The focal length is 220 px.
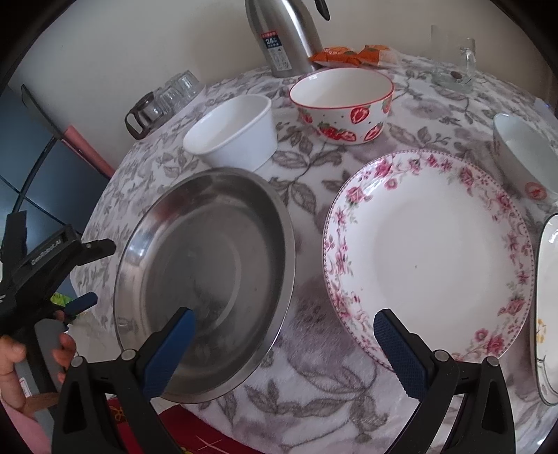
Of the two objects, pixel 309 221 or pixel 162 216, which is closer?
pixel 309 221

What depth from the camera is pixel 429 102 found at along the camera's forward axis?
200 mm

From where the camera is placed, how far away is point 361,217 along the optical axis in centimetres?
16.4

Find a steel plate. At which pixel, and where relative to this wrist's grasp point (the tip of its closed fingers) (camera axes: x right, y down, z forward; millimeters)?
(206, 276), offset (-77, -7, 74)

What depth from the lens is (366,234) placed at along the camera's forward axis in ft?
0.524

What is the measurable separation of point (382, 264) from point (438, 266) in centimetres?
4.7

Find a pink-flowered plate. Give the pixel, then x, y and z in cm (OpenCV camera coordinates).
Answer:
[428, 255], at (11.1, 0.7, 13.6)

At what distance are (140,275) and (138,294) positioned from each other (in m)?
0.027

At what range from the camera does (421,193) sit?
0.511 ft

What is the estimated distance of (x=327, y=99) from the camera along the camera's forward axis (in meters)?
0.231

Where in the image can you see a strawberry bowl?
(343, 104)

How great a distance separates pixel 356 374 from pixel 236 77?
0.695m

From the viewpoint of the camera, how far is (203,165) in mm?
289

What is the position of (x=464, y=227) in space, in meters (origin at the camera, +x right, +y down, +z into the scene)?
(0.151, -0.016, 0.130)

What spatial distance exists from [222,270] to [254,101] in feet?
0.673

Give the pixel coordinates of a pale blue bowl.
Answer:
(522,157)

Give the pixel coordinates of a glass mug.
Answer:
[456, 66]

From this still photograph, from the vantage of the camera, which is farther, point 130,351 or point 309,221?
point 309,221

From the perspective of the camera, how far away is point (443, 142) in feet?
0.560

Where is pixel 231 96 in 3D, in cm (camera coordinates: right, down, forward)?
(-11.6, -34.1, 39.0)

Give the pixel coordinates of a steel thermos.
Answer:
(285, 38)

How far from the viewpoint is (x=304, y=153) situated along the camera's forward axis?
227 mm
